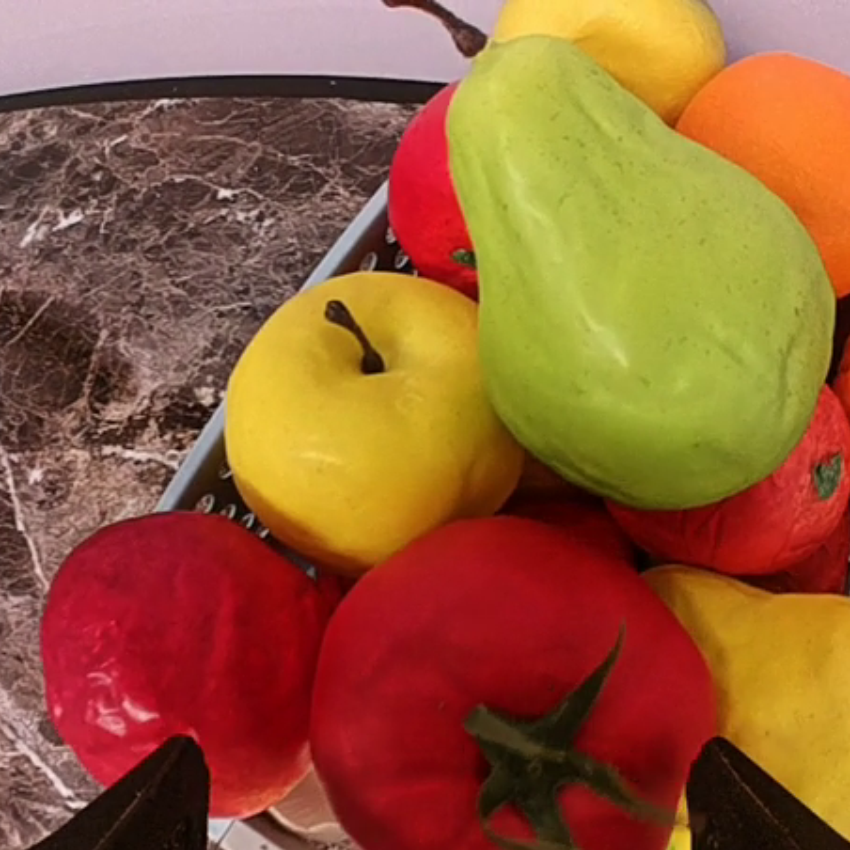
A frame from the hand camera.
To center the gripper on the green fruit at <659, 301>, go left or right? right
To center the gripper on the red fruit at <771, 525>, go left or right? right
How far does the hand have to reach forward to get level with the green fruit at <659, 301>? about 2.8 centimetres
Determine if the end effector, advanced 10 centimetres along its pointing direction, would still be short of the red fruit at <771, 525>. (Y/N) N
